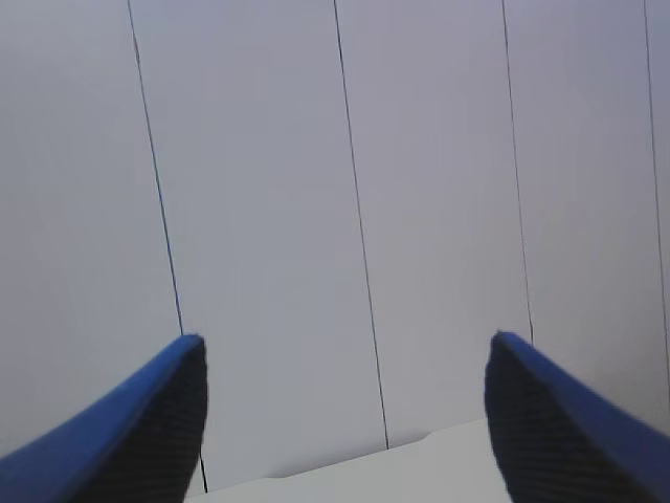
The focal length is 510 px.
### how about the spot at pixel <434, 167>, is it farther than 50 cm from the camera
Yes

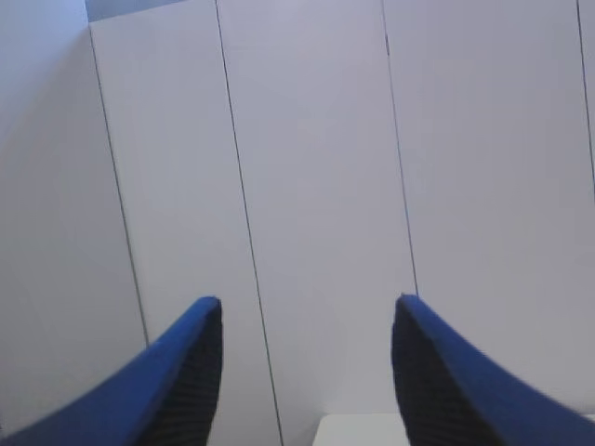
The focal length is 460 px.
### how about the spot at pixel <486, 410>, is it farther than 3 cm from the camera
Yes

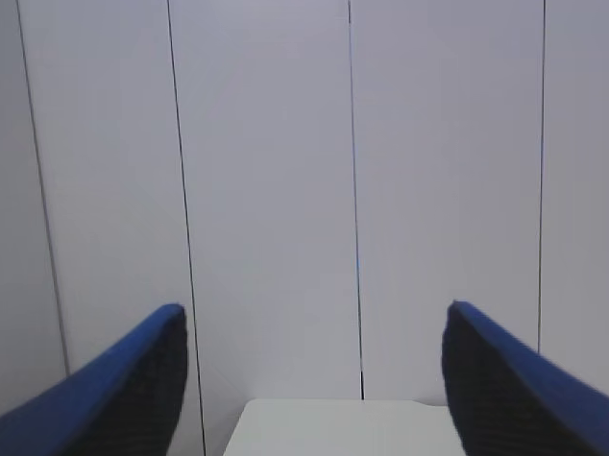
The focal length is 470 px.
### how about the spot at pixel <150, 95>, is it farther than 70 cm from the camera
Yes

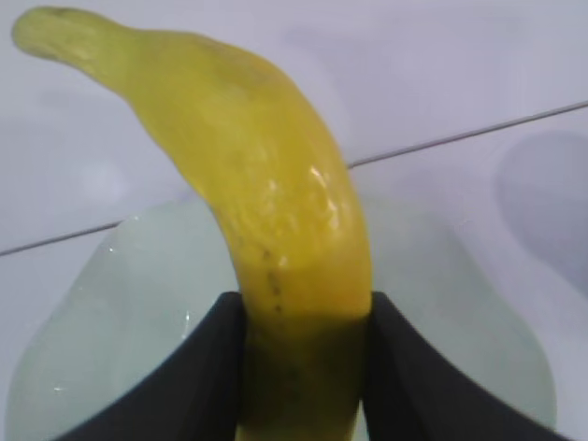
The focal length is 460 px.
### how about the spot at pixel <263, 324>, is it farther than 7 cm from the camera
Yes

